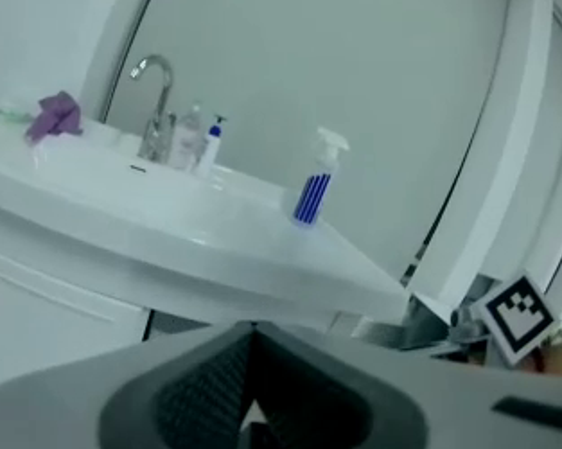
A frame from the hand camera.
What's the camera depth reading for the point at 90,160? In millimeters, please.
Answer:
533 millimeters
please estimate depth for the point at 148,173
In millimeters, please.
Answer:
603 millimeters
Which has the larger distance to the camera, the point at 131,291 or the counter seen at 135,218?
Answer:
the point at 131,291
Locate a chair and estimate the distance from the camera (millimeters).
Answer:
not found
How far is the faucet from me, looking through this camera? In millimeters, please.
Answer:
626 millimeters
